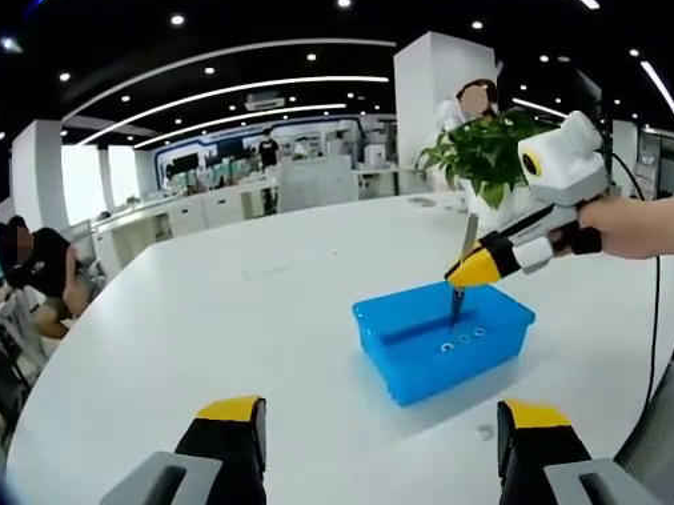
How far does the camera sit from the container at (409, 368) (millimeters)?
206mm or so.
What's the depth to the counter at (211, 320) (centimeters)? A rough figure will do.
Estimated at 42cm.
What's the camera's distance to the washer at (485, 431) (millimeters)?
The washer at (485, 431) sits about 180mm away.
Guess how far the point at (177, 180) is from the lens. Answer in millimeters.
I'd estimate 4532mm.
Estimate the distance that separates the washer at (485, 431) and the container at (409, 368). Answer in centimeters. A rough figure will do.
Around 9cm, point to point.
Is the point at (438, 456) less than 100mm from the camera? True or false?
False
